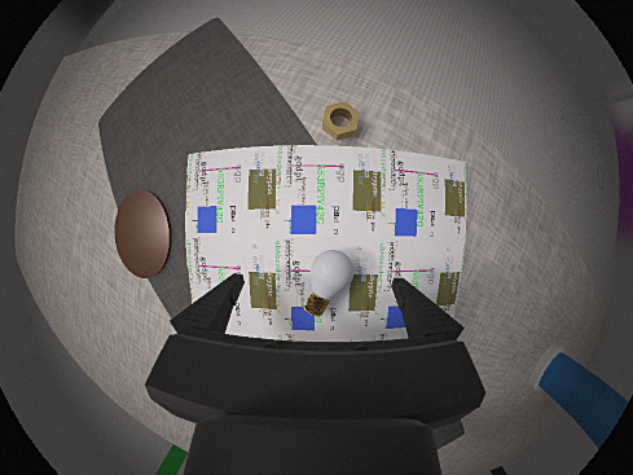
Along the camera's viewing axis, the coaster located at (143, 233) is 162 millimeters out.
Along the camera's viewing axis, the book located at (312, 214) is 146 millimeters out.
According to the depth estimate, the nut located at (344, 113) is 150 millimeters from the camera.
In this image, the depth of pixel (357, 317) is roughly 153 millimeters.
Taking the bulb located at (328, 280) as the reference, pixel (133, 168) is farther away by 38 millimeters.
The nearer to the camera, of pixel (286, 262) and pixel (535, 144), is pixel (286, 262).
